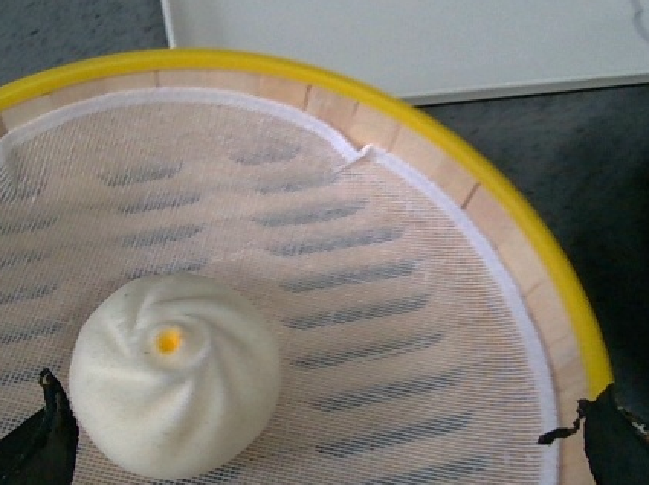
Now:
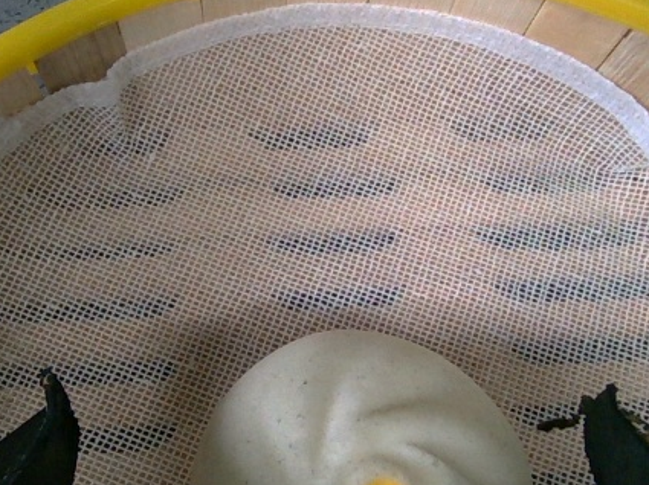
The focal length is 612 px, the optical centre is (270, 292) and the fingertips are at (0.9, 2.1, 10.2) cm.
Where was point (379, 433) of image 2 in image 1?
[166, 310]
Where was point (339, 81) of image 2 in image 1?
[152, 137]
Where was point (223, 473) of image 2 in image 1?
[84, 355]
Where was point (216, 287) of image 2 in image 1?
[83, 273]
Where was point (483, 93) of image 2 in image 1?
[245, 134]
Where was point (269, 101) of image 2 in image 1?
[107, 154]
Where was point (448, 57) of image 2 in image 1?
[217, 114]
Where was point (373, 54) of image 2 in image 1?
[170, 118]
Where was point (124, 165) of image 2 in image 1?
[15, 204]
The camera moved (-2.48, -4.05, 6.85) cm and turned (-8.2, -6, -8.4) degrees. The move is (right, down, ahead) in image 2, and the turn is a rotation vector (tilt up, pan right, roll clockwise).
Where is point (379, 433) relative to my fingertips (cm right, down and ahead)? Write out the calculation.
Match in image 1: (166, 310)
Lens distortion: small
With the camera's turn undone = (166, 310) rotated by (8.2, 6, 8.4) degrees = (235, 212)
Shift in y = 212 - 433 = -221 px
Pixels from centre = 212 - 292 = -80 px
Depth = (focal length · move down - pixels from centre · move ahead) / shift = (612 · (-4.05) - (-80) · 6.85) / (-221) = (-2478.6 - (-548)) / (-221) = -1930.6 / (-221) = 8.7 cm
Right of the camera = (x - centre x) · depth / focal length = (379 - 270) · 8.7 / 612 = 1.5 cm
Down from the camera = (y - centre y) · depth / focal length = (433 - 292) · 8.7 / 612 = 2.0 cm
From the fingertips = (right, down, depth) - fingertips = (1.5, 2.0, 8.7) - (0.9, 2.1, 10.2) = (0.6, -0.1, -1.5) cm
Between the fingers? yes
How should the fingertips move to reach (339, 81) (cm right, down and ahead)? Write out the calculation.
Match in image 1: (152, 137)
Lens distortion: small
With the camera's turn undone = (152, 137) rotated by (8.2, 6, 8.4) degrees = (244, 31)
Shift in x = 244 - 339 = -95 px
Pixels from centre = 244 - 270 = -26 px
Depth = (focal length · move right - pixels from centre · move ahead) / shift = (612 · (-2.48) - (-26) · 6.85) / (-95) = (-1517.76 - (-178.1)) / (-95) = -1339.66 / (-95) = 14.1 cm
Right of the camera = (x - centre x) · depth / focal length = (339 - 270) · 14.1 / 612 = 1.6 cm
Down from the camera = (y - centre y) · depth / focal length = (81 - 292) · 14.1 / 612 = -4.9 cm
From the fingertips = (right, down, depth) - fingertips = (1.6, -4.9, 14.1) - (0.9, 2.1, 10.2) = (0.7, -7.0, 3.9) cm
Between the fingers? no
